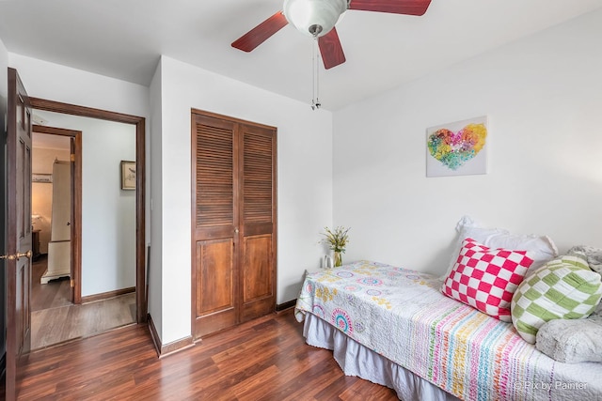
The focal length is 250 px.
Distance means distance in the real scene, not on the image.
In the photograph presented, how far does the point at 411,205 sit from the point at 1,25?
3471 millimetres

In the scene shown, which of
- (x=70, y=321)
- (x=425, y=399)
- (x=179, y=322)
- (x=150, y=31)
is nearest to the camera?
(x=425, y=399)

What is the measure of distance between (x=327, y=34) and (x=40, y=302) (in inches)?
167

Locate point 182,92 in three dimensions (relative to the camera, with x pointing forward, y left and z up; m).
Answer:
(2.18, 1.02, 0.93)

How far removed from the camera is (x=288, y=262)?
2951 mm

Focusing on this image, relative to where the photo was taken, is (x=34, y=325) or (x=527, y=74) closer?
(x=527, y=74)

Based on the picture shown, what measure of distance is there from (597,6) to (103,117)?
3874 millimetres

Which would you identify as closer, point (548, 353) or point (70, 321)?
point (548, 353)

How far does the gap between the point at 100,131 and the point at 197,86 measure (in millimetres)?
1935

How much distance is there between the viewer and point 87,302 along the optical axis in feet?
10.1

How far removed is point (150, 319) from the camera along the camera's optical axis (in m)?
2.54

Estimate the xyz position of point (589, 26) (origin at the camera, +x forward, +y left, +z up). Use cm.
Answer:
(166, -188, 113)

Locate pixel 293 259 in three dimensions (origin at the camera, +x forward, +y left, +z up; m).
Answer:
(3.00, 0.08, -0.70)

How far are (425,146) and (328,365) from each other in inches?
83.9

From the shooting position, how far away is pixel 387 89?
276 cm

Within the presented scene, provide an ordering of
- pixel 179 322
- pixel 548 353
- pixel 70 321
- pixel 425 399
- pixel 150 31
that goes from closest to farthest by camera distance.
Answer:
1. pixel 548 353
2. pixel 425 399
3. pixel 150 31
4. pixel 179 322
5. pixel 70 321

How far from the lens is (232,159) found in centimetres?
251

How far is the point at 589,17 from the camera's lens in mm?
1654

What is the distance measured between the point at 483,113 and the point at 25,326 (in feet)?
13.2

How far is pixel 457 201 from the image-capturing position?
228cm

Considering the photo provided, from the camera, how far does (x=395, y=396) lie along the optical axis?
1.65 m

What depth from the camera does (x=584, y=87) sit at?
5.53 ft

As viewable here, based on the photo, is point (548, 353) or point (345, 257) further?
point (345, 257)
